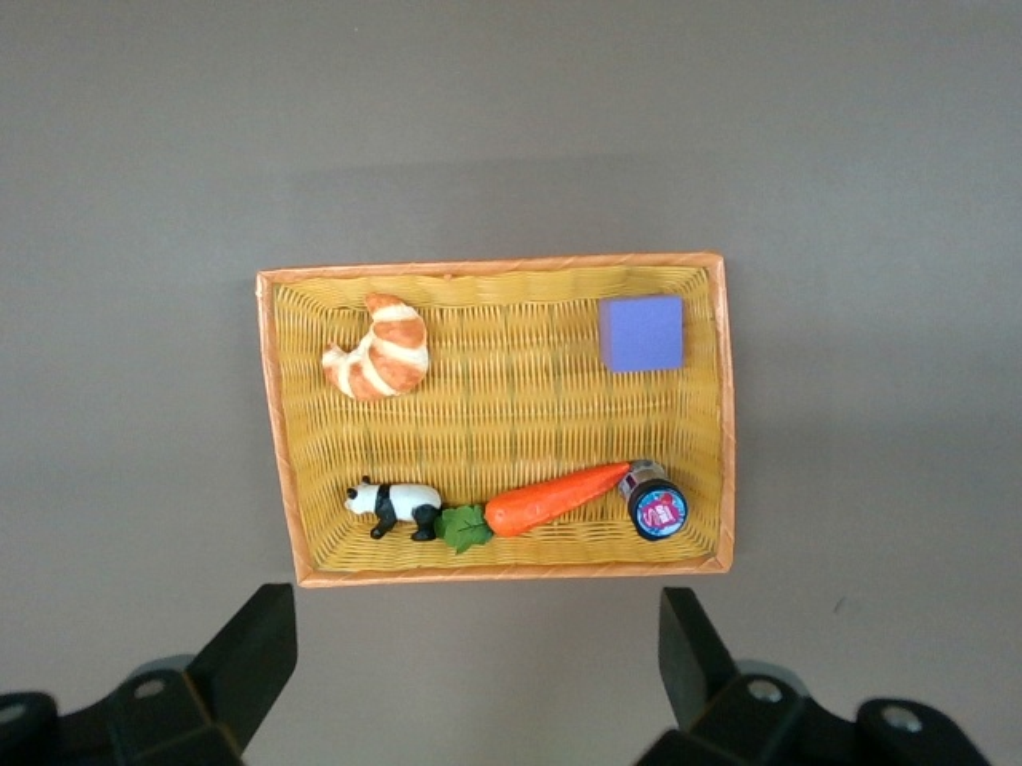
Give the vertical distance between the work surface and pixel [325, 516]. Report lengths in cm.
Its height is 2.9 centimeters.
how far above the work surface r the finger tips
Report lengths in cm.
The drop is 43.7 centimeters.
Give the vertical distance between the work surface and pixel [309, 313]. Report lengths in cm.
It's 2.1 centimeters up.
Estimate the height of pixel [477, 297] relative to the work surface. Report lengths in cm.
Its height is 1.8 centimeters.
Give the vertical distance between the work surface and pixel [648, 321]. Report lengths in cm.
It's 6.9 centimeters up.
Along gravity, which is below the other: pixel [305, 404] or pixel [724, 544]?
It's pixel [305, 404].
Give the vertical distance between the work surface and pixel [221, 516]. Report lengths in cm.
It's 0.0 centimeters up.
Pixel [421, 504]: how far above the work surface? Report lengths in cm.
It's 3.4 centimeters up.
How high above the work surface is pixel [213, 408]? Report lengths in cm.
It's 0.0 centimeters up.
